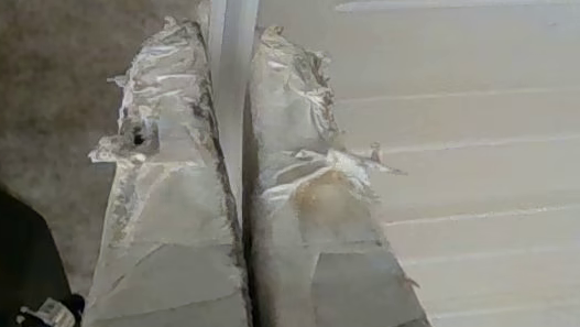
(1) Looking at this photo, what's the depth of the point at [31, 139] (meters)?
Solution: 0.55 m
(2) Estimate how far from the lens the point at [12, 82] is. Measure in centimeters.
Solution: 52 cm
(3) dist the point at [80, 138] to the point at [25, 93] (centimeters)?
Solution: 6 cm
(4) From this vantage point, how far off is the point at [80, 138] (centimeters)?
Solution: 56 cm
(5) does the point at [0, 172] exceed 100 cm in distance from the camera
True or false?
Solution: false
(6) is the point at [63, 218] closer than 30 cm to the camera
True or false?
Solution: false
